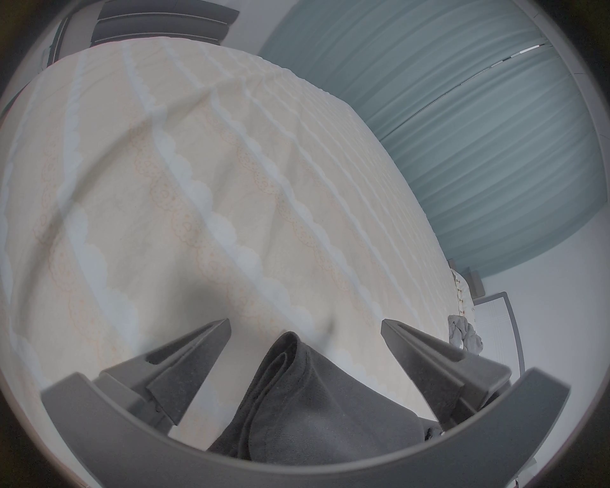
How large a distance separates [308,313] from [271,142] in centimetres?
17.5

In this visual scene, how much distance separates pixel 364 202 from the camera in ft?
0.873

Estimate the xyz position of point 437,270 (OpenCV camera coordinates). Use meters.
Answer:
(0.559, 0.111, 0.571)

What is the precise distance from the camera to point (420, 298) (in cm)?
29.7

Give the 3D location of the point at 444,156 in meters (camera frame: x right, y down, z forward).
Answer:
(1.072, -0.671, 0.920)

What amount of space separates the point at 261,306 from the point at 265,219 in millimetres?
63

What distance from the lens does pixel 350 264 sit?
0.176 m

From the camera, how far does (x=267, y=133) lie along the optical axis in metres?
0.165

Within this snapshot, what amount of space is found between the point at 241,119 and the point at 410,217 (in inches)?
22.45

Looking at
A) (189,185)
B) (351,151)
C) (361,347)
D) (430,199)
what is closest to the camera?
(189,185)

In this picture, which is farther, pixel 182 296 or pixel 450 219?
pixel 450 219

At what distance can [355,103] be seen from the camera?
103.4 centimetres

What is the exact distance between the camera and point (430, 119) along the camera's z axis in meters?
0.832

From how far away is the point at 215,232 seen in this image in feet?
0.308

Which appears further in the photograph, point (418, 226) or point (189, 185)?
point (418, 226)

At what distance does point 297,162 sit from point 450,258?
181.9cm

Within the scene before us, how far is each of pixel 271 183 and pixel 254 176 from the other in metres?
0.017

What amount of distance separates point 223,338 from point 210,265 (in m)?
0.041

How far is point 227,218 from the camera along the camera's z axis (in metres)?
0.102

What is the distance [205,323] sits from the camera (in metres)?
0.073

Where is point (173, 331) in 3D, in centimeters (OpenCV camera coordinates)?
(-6.3, 4.2, 6.1)

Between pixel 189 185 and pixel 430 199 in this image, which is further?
pixel 430 199

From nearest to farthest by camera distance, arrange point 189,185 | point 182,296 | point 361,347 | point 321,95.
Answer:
1. point 182,296
2. point 189,185
3. point 361,347
4. point 321,95
